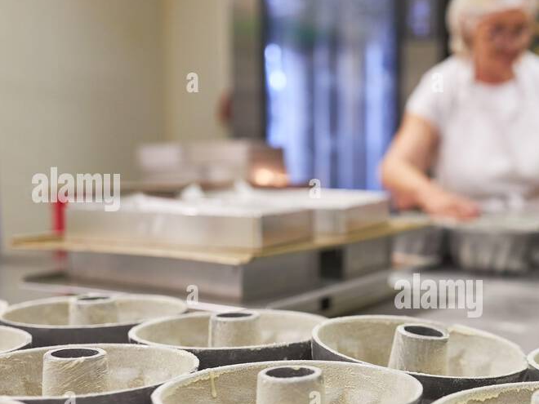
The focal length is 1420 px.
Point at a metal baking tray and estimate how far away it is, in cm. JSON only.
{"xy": [189, 223], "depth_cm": 220.4}
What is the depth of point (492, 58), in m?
3.402
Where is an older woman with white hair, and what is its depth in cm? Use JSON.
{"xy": [488, 113], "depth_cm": 350.1}
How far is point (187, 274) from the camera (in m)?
2.202
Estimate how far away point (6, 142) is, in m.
4.593
